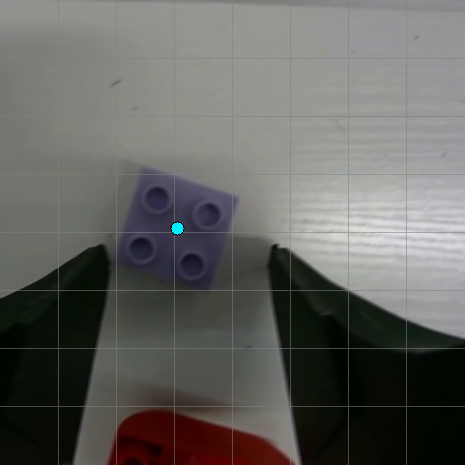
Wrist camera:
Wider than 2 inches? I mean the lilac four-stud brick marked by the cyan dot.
No.

